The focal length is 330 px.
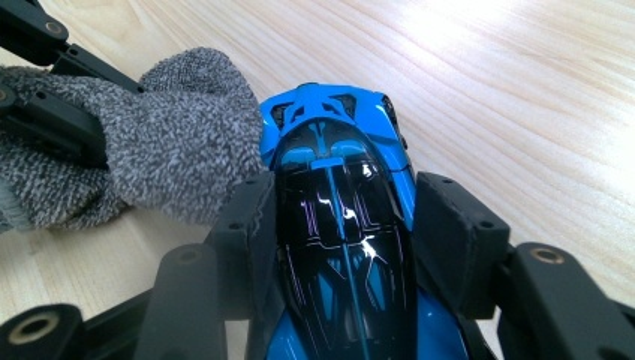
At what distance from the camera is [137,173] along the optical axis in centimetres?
10.7

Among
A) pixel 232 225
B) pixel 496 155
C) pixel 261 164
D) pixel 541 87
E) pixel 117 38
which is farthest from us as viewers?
pixel 117 38

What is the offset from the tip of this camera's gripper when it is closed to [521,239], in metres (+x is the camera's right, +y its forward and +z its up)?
(0.072, 0.015, -0.017)

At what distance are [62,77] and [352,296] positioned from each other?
0.138m

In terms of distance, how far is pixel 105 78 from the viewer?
0.136 meters

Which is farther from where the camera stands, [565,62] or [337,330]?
[565,62]

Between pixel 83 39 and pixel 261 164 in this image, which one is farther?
pixel 83 39

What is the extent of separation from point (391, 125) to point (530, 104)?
0.096 meters

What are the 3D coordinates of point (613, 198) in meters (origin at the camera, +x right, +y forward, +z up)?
(0.123, 0.134, -0.008)

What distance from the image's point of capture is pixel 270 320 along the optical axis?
0.078 m

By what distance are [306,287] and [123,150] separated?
80 mm

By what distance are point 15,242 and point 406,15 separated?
0.243 metres

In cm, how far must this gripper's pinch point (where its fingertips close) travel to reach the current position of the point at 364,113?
3.5

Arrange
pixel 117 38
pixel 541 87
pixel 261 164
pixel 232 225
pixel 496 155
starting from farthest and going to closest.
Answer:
pixel 117 38 > pixel 541 87 > pixel 496 155 > pixel 261 164 > pixel 232 225

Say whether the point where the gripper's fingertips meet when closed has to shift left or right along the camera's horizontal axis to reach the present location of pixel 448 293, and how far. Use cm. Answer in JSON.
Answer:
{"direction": "right", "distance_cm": 2.2}

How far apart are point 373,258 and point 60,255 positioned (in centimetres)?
13.7

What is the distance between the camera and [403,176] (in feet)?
0.327

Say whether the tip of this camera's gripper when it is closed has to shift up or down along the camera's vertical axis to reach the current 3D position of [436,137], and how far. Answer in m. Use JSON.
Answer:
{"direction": "up", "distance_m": 0.027}

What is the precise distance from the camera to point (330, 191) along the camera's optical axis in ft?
0.290

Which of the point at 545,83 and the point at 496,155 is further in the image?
the point at 545,83

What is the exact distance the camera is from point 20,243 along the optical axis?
0.142 meters

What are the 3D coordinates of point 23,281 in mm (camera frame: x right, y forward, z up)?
(-121, 133, -42)

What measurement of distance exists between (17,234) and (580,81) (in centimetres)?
28.4

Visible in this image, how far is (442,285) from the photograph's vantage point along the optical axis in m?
0.077

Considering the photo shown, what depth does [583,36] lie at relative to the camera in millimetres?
188

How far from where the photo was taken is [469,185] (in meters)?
0.142

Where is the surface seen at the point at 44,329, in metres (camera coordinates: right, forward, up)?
(-0.040, 0.048, -0.022)
